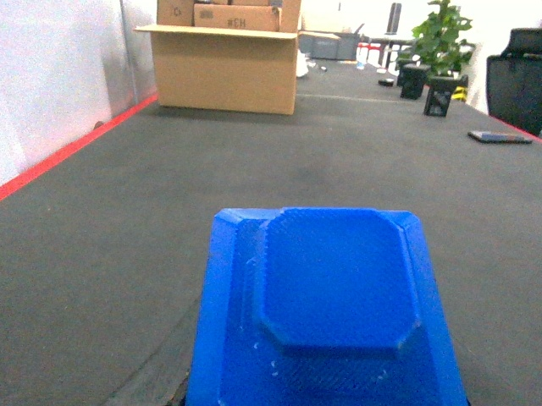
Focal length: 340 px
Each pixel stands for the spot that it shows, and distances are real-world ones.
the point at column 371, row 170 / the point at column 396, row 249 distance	74.0 centimeters
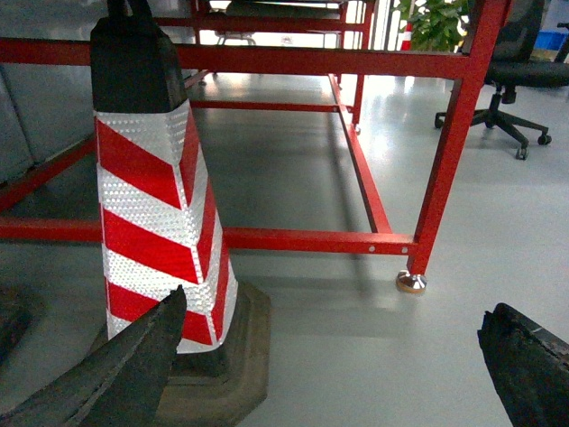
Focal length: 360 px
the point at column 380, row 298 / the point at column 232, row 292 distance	39.6 centimeters
